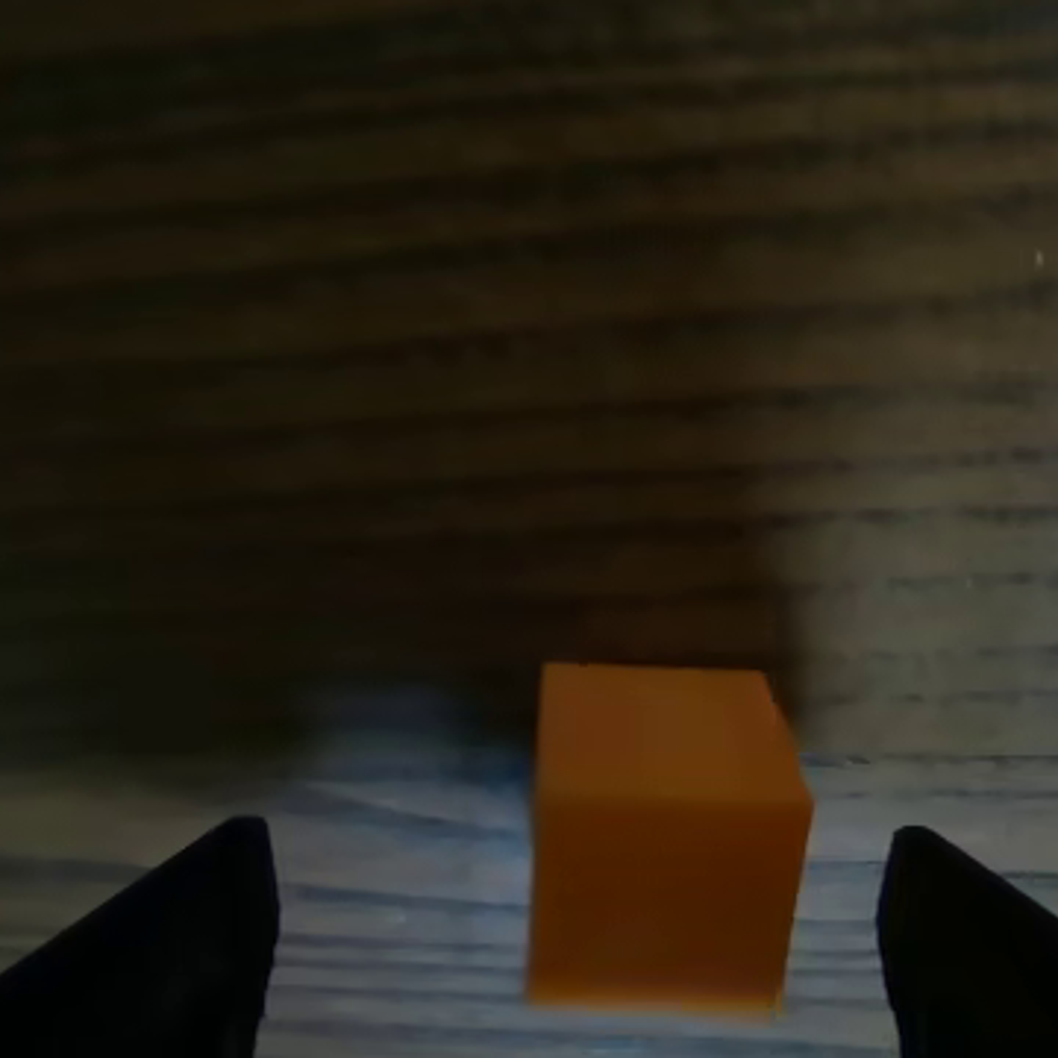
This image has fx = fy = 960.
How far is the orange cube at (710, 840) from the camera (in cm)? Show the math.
Real size ≈ 2.5 cm
Edges: (535, 833), (808, 845)
Size in pixels = √((808 − 535)² + (845 − 833)²) = 273 px
Depth = focal length × real size ÷ size in pixels = 960 × 2.5 ÷ 273 = 8.8 cm
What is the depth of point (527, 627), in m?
0.106
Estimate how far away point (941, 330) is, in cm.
9.6
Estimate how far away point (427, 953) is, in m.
0.122
